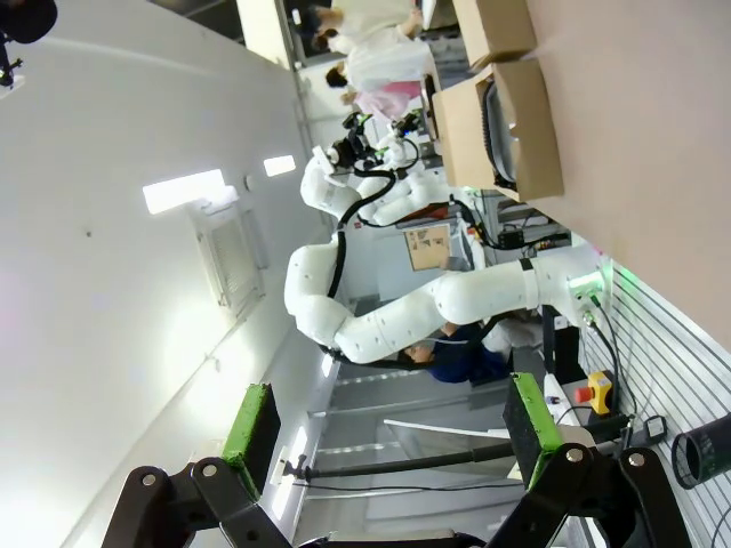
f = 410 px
the surface at [157, 395] camera range: 1.98 m
the surface at [95, 138] depth value: 1.75 m
camera range to the box @ [537, 130]: 0.62 m
3D dist the box @ [537, 130] to the surface at [157, 395]: 2.13 m
depth of the surface at [484, 220]: 2.44 m
